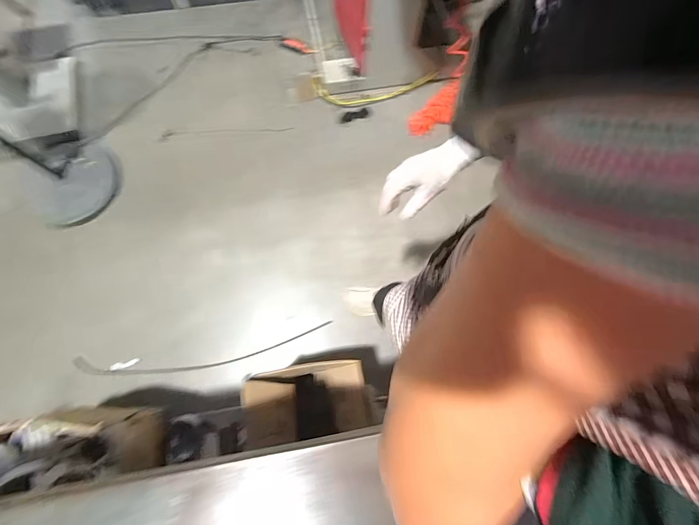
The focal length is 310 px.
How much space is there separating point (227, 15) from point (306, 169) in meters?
0.98

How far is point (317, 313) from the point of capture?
1.22 meters

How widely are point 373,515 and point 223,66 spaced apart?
180.2 centimetres

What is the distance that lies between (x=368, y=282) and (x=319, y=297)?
204 millimetres

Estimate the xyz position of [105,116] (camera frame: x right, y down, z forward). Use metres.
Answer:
(-1.173, -0.703, 1.513)

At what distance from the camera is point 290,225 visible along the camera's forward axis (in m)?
1.32

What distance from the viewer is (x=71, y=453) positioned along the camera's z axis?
76.0 centimetres

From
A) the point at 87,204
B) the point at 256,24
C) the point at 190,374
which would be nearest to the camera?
the point at 190,374

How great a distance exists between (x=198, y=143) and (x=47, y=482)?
1264 mm

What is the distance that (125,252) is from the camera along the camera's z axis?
1.32 meters

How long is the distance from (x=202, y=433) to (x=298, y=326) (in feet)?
1.46

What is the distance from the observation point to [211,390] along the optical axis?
1101 mm

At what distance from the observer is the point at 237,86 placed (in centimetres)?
148.0

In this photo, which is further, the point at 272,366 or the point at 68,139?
the point at 68,139

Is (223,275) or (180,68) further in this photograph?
(180,68)

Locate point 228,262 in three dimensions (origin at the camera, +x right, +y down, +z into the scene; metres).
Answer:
(-0.478, -0.001, 1.246)

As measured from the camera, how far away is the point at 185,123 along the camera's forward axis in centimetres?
143.0

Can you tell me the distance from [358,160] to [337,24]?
734mm

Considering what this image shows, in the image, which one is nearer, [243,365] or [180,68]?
[243,365]

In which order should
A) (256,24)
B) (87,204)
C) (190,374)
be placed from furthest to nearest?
(256,24), (87,204), (190,374)

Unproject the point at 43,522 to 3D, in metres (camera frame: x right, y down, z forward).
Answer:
(-0.346, 0.294, 0.356)

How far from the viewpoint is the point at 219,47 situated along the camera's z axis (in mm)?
1545

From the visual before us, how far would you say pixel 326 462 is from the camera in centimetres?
38.8
